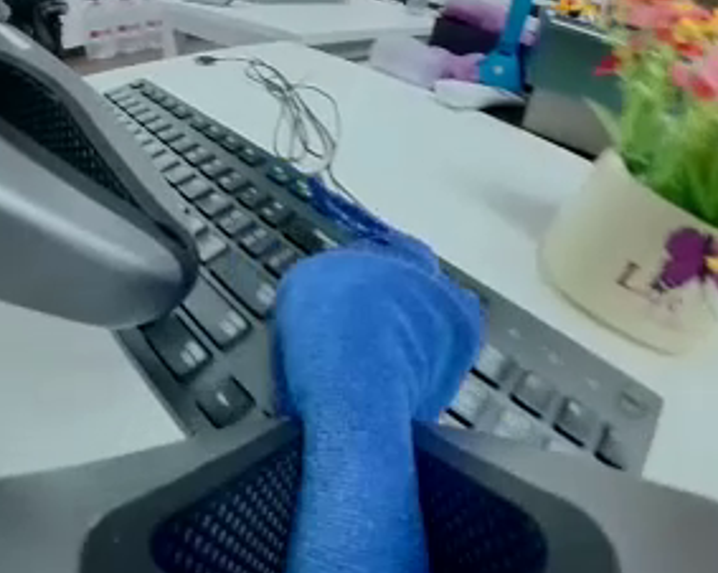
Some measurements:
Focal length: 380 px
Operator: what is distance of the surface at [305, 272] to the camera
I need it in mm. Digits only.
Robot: 126
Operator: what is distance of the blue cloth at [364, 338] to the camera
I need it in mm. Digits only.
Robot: 108
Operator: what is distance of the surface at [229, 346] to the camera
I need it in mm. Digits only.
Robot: 141
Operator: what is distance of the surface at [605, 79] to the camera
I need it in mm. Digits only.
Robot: 310
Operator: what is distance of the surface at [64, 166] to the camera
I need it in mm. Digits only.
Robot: 72
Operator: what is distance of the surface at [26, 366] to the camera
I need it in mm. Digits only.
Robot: 136
